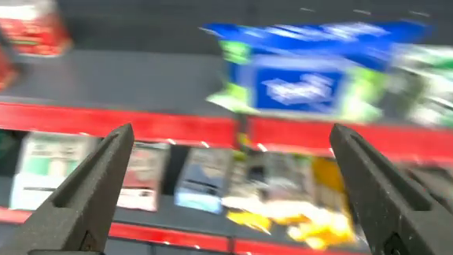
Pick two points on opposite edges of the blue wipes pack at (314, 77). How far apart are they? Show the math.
Physical size ≈ 9.3 cm
Endpoints: (314, 25), (315, 113)
Size in pixels = √((315 − 314)² + (113 − 25)²) = 88 px
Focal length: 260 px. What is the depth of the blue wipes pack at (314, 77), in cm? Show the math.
Depth = focal length × physical size / size in pixels = 260 × 9.3 / 88 = 27.5 cm
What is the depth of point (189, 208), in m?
0.70
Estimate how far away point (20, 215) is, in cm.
74.3
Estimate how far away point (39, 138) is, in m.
0.77
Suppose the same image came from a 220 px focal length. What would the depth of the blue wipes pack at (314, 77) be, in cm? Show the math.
Depth = focal length × physical size / size in pixels = 220 × 9.3 / 88 = 23.3 cm
